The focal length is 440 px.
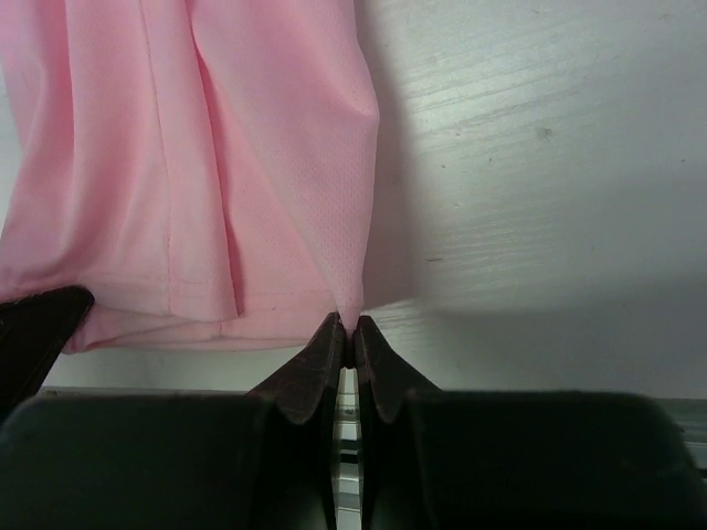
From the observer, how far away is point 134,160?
0.195 meters

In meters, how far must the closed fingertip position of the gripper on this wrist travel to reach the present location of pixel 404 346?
0.039

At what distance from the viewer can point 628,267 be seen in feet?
0.450

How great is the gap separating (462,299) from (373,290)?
0.116 ft

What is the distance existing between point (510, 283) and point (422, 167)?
0.052 metres

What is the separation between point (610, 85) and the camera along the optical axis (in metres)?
0.129

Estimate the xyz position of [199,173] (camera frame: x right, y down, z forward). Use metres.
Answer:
(-0.062, -0.036, 0.176)

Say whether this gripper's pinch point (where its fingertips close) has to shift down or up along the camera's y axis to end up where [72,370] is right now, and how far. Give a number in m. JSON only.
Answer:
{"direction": "down", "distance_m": 0.051}

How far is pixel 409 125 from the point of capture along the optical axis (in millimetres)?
157

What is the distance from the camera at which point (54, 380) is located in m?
0.292

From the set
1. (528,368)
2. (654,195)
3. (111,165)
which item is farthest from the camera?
(111,165)

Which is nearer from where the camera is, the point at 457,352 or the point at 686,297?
the point at 686,297

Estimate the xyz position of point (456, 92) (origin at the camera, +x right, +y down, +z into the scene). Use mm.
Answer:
(36, -58, 148)

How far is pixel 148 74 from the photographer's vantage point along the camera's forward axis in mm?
185

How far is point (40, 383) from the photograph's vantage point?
0.650 ft

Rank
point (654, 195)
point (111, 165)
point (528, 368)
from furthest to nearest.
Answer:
point (111, 165), point (528, 368), point (654, 195)

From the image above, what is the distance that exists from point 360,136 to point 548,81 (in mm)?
63

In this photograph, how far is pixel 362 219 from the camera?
0.512 ft

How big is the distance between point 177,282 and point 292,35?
11.1 cm

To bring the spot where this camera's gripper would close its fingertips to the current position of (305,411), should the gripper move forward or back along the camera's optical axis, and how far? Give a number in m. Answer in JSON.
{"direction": "back", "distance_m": 0.081}

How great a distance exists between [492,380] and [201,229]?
12.9cm

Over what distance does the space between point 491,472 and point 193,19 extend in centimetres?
19.2

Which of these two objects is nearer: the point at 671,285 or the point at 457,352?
the point at 671,285

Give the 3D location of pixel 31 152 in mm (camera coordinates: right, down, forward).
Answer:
(-153, -53, 205)

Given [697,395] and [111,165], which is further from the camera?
[111,165]

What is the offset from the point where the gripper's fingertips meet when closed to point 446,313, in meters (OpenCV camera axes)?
(0.039, 0.000, 0.016)

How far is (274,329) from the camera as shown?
18.2 cm
